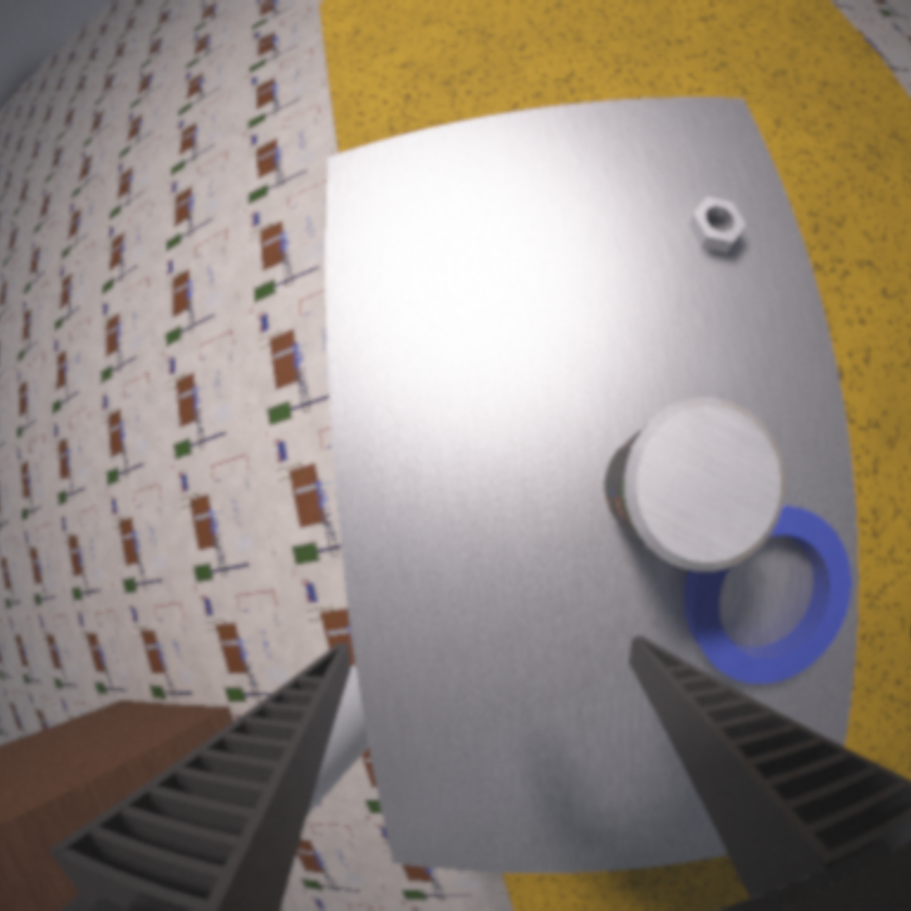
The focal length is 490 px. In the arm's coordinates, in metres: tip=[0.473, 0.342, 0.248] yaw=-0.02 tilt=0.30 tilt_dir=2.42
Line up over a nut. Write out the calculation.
Nut: pixel (722, 217)
Spot straight below the gripper: (536, 565)
Error right in the picture ≈ 0.138 m
Error up in the picture ≈ 0.228 m
Picture right, in the arm's axes = (cos(yaw), sin(yaw)) = (cos(-0.02), sin(-0.02)) = (1.000, -0.020)
Picture up, in the arm's axes = (-sin(yaw), cos(yaw)) = (0.020, 1.000)
Move = error right × picture right + error up × picture up = 0.138 × (1.000, -0.020) + 0.228 × (0.020, 1.000) = (0.143, 0.225) m
New position = tip + move = (0.473, 0.342) + (0.143, 0.225) = (0.616, 0.567) m
Distance to move = √(0.143² + 0.225²) = 0.267 m
Already lined up (within 0.02 m)? 0.267 ≥ 0.02, so no
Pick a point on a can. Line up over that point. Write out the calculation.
Can: pixel (698, 485)
Spot straight below the gripper: (536, 565)
Error right in the picture ≈ 0.069 m
Error up in the picture ≈ 0.047 m
Picture right, in the arm's axes = (cos(yaw), sin(yaw)) = (cos(-0.02), sin(-0.02)) = (1.000, -0.020)
Picture up, in the arm's axes = (-sin(yaw), cos(yaw)) = (0.020, 1.000)
Move = error right × picture right + error up × picture up = 0.069 × (1.000, -0.020) + 0.047 × (0.020, 1.000) = (0.070, 0.046) m
New position = tip + move = (0.473, 0.342) + (0.070, 0.046) = (0.543, 0.388) m
Distance to move = √(0.070² + 0.046²) = 0.084 m
Already lined up (within 0.02 m)? 0.084 ≥ 0.02, so no
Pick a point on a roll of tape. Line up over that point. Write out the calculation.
Roll of tape: pixel (803, 634)
Spot straight below the gripper: (536, 565)
Error right in the picture ≈ 0.173 m
Error up in the picture ≈ -0.050 m
Picture right, in the arm's axes = (cos(yaw), sin(yaw)) = (cos(-0.02), sin(-0.02)) = (1.000, -0.020)
Picture up, in the arm's axes = (-sin(yaw), cos(yaw)) = (0.020, 1.000)
Move = error right × picture right + error up × picture up = 0.173 × (1.000, -0.020) + (-0.050) × (0.020, 1.000) = (0.172, -0.053) m
New position = tip + move = (0.473, 0.342) + (0.172, -0.053) = (0.645, 0.289) m
Distance to move = √(0.172² + (-0.053)²) = 0.180 m
Already lined up (within 0.02 m)? 0.180 ≥ 0.02, so no
